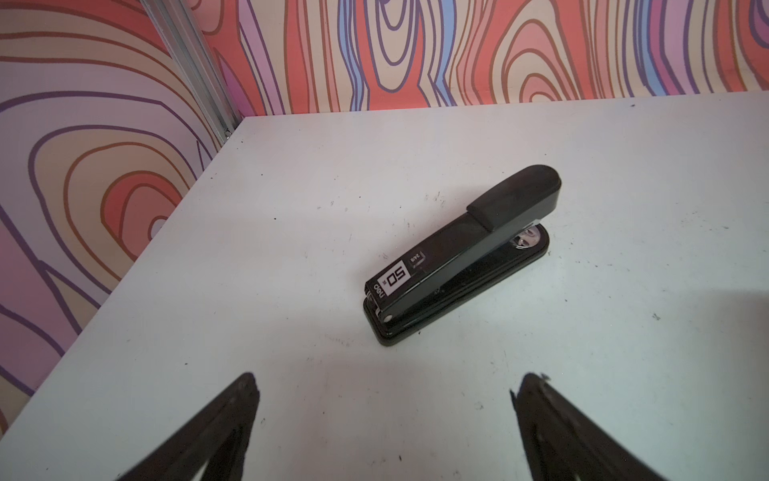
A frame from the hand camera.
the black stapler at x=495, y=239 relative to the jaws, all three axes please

right 7.0cm, up 0.9cm, forward 9.1cm

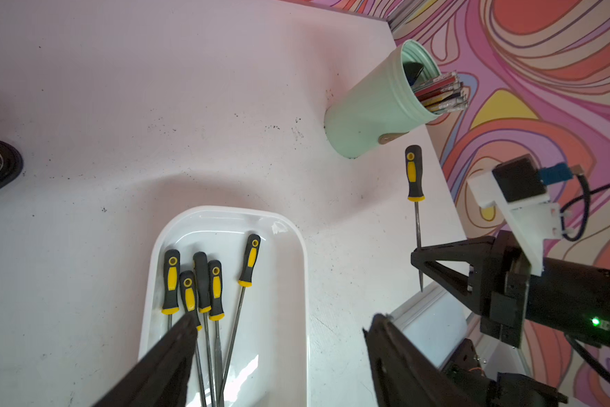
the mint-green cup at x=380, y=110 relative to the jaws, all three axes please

right 14.3cm, up 4.0cm, forward 28.7cm

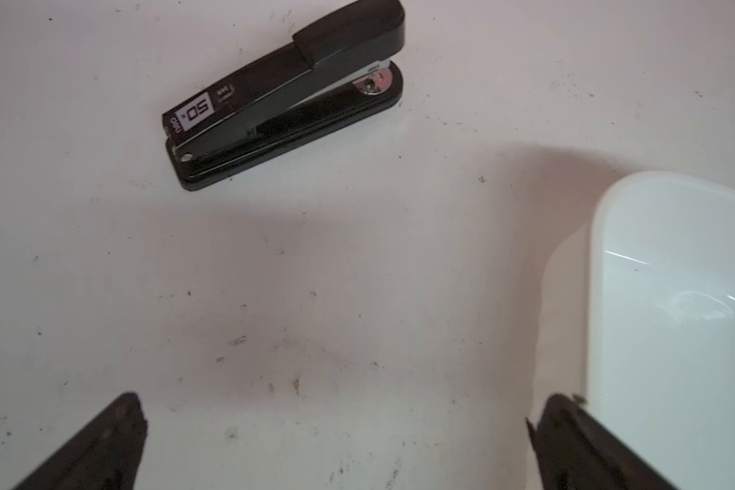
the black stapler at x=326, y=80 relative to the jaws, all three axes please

left 0.7cm, up 3.5cm, forward 16.8cm

